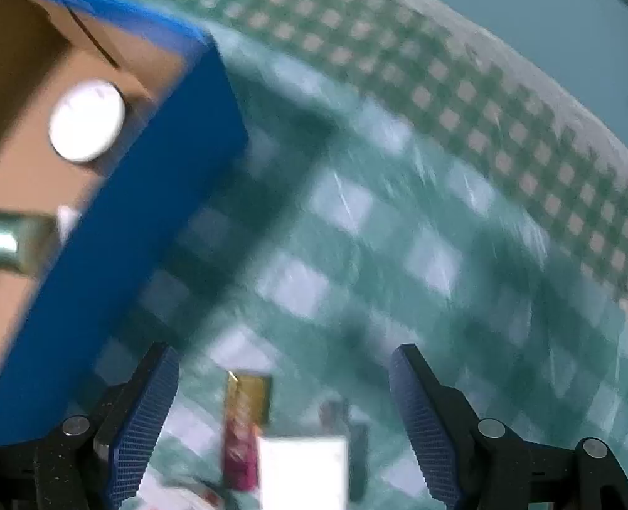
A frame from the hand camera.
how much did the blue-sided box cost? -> Can't tell its price from a photo.
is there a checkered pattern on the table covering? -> Yes, there is.
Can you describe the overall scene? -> A two-fingered black gripper is over a table with a green and white checkered covering. A blue-sided cardboard box at the left holds a round white item and a greenish cylindrical one. Between the fingers are a white block-like object and a small gold and red packet.
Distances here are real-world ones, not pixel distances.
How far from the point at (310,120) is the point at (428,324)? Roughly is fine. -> Roughly 15 cm
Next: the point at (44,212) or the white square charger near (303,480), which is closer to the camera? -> The white square charger near (303,480)
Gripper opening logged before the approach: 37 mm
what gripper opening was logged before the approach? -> 37 mm
